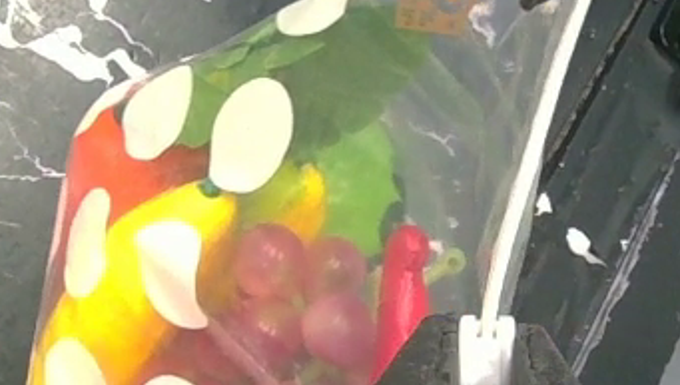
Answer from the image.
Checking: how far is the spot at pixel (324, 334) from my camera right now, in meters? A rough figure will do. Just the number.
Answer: 0.20
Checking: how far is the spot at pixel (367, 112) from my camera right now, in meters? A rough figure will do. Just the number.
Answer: 0.20
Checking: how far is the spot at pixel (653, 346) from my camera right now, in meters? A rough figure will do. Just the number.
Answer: 0.45
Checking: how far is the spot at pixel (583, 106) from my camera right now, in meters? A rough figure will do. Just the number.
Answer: 0.46
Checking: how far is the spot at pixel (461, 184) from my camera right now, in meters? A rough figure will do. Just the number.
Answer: 0.18
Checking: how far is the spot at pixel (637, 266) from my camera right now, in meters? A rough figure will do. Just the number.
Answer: 0.46
